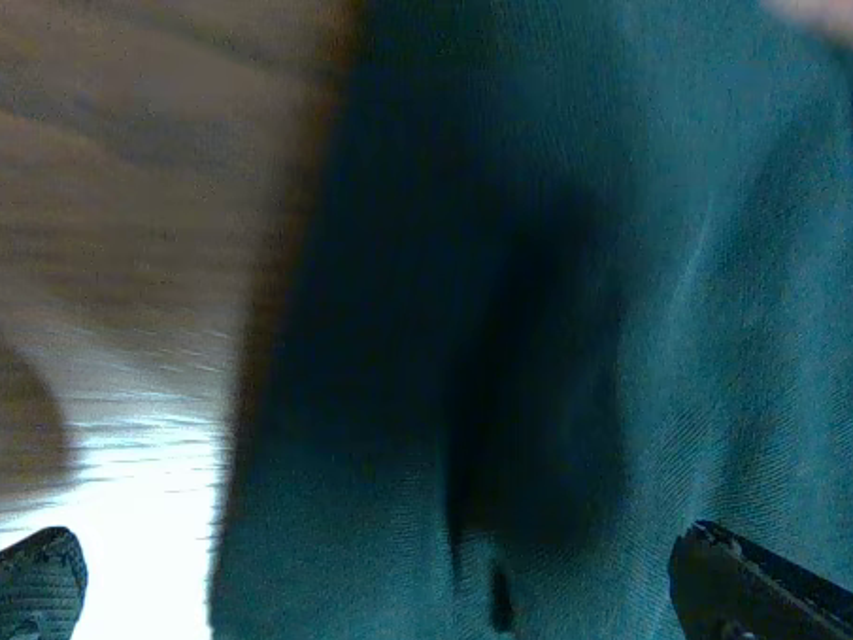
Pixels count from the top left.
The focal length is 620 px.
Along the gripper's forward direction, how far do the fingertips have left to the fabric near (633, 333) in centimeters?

6.2 cm.

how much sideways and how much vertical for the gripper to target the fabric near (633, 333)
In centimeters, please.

Right by 6.1 cm / up by 0.9 cm.

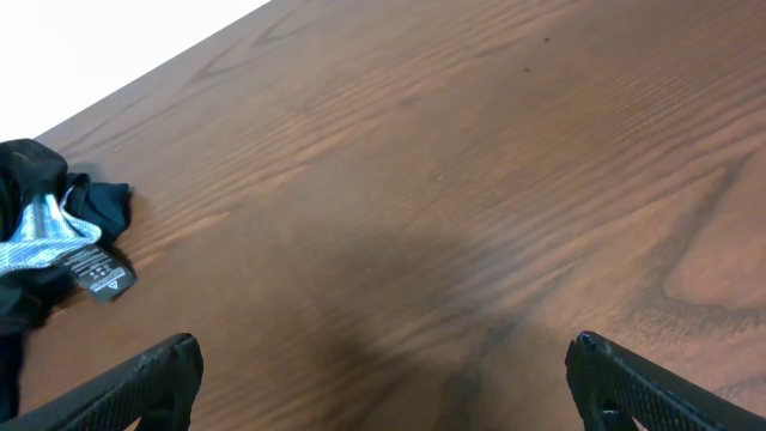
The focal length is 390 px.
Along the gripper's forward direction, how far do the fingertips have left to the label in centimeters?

16.6 cm.

